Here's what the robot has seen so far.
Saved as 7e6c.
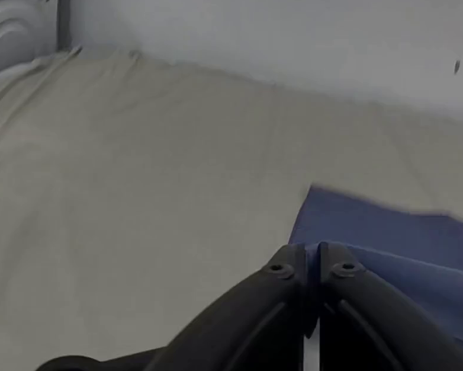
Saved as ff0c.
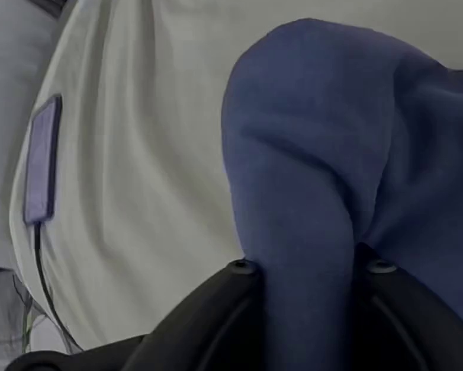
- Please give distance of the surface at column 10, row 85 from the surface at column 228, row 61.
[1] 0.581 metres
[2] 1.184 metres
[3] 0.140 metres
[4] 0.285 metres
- [1]
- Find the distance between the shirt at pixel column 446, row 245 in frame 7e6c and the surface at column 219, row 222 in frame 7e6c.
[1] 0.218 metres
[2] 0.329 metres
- [2]
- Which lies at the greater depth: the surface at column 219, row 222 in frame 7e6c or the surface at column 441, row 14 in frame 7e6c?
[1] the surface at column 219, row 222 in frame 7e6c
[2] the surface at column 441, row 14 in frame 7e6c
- [2]
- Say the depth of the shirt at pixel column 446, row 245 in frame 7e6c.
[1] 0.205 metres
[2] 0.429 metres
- [2]
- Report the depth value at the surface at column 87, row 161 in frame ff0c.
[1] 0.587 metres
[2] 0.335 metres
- [2]
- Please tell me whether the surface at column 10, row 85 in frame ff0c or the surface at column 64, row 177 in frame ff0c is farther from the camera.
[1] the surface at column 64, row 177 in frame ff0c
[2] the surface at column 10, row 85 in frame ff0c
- [2]
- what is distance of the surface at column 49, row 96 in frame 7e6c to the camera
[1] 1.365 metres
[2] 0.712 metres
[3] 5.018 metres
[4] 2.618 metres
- [2]
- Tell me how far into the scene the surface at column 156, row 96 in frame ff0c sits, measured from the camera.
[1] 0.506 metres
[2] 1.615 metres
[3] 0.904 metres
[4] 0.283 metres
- [4]
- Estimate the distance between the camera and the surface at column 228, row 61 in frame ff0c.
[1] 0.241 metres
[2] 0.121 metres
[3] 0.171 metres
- [1]
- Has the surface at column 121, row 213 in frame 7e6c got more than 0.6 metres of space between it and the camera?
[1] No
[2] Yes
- [1]
